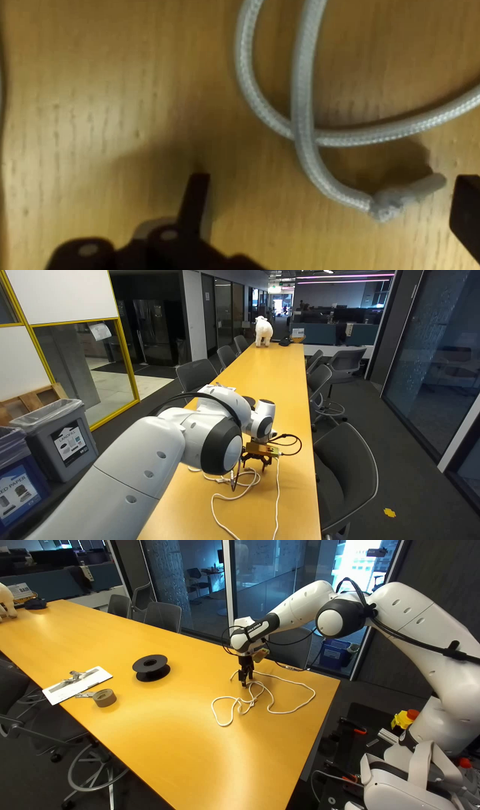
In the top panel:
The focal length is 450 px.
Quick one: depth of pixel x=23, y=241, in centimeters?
I'd say 15.8 centimeters.

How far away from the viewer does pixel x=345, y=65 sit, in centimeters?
Pixel x=345, y=65 sits about 15.8 centimeters away.

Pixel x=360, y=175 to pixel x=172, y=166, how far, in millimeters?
It comes to 69 millimeters.

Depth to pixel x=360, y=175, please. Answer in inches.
Approximately 6.6 inches.

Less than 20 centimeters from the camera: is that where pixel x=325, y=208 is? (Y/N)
Y

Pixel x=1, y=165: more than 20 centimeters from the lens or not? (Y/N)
N

